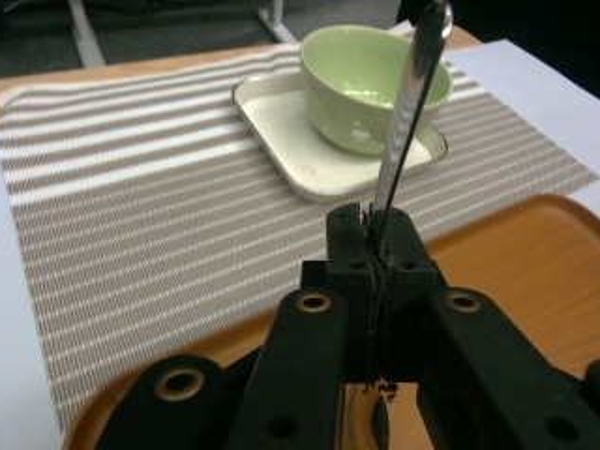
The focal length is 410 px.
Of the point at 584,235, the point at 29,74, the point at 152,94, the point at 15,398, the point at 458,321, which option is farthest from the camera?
the point at 29,74

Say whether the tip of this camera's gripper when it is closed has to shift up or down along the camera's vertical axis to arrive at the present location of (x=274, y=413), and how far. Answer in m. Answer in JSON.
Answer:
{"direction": "down", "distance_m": 0.017}

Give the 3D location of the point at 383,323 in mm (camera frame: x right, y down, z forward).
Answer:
(17, 20, 82)

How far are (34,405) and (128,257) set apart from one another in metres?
0.085

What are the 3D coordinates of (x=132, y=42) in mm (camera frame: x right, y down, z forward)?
(-621, -680, 1540)

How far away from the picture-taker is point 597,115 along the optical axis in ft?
1.445

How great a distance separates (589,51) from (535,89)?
0.574m

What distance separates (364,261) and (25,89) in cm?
37.1

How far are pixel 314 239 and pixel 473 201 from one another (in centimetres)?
14.1

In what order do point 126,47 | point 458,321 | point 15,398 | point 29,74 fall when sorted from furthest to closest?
point 126,47 → point 29,74 → point 15,398 → point 458,321

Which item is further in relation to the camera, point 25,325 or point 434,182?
point 434,182

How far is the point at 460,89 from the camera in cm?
43.2

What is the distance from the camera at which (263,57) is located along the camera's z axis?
0.429 meters

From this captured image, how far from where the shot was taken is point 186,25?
1.678m

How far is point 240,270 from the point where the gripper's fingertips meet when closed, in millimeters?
150

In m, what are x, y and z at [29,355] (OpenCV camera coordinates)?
(-0.132, 0.064, 0.205)

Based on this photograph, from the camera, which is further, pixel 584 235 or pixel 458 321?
pixel 584 235

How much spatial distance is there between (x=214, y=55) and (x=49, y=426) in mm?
376

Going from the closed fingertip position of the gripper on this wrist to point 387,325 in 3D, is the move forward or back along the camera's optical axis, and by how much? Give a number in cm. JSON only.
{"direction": "back", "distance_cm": 3.0}

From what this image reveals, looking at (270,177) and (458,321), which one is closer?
(458,321)

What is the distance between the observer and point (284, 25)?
176.6cm

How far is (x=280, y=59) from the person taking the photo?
16.65 inches

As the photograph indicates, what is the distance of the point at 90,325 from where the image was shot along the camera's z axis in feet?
0.714

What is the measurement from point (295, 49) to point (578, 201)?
317 millimetres

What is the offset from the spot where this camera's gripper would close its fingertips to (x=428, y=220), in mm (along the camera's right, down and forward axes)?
(78, -10, 186)

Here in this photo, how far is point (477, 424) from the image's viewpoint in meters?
0.054

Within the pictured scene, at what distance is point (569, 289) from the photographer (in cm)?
26.9
